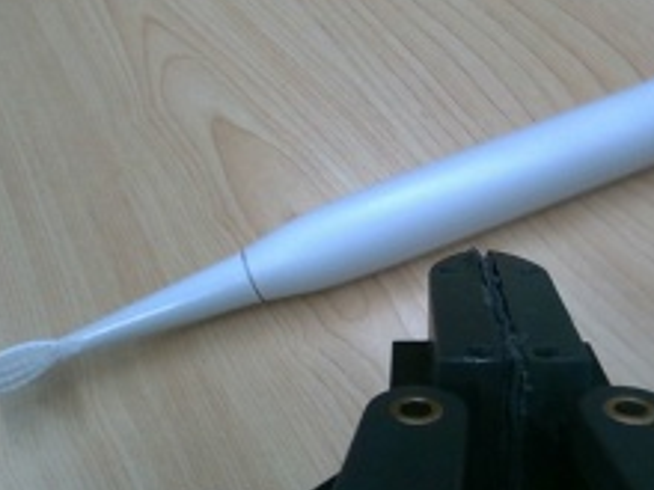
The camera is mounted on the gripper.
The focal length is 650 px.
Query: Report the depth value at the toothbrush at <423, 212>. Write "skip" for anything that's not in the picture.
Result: approximately 18.5 cm
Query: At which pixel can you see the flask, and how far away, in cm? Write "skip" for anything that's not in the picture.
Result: skip
